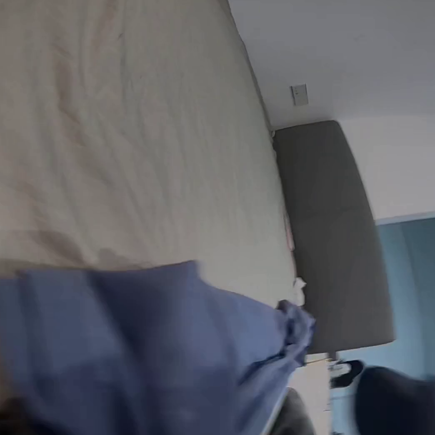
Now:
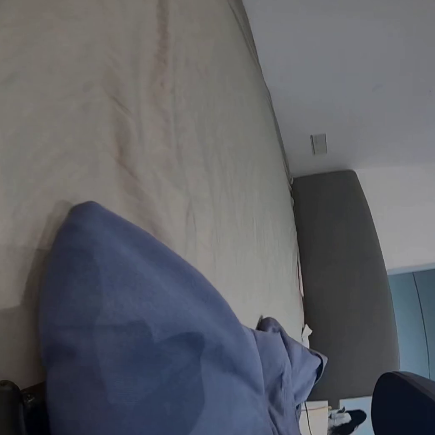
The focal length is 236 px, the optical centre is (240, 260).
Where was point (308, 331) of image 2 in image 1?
[300, 283]
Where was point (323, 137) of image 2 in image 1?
[303, 88]
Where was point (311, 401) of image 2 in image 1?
[310, 354]
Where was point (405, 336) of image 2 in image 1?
[396, 285]
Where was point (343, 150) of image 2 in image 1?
[325, 100]
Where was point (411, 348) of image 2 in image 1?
[403, 299]
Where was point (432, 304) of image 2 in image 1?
[421, 254]
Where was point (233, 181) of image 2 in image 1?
[206, 130]
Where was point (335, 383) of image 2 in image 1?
[330, 340]
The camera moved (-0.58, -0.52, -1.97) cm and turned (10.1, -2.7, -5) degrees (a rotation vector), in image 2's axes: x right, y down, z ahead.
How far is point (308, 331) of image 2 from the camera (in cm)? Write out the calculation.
Same point in image 1: (300, 283)
Lens distortion: small
Corrected for the turn = (300, 283) rotated by (-10.1, 2.7, 5) degrees = (310, 333)
Shift in x = 310 − 308 = 2 px, too small to triangulate
Estimated depth ≈ 102.8 cm
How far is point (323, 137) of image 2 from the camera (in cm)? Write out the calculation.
Same point in image 1: (303, 88)
Lens distortion: too large to triangulate
Estimated depth ≈ 136.6 cm
